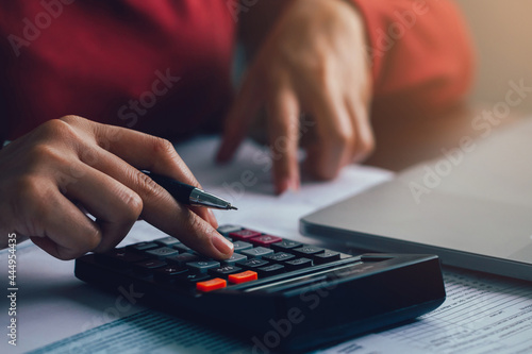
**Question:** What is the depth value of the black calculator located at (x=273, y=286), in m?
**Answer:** approx. 0.381 m

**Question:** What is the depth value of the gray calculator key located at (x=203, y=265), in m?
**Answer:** approx. 0.414 m

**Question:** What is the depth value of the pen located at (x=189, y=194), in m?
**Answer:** approx. 0.442 m

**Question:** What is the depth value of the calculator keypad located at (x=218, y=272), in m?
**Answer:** approx. 0.407 m

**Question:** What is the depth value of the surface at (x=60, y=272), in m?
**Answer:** approx. 0.454 m

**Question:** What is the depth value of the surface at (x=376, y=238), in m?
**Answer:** approx. 0.479 m

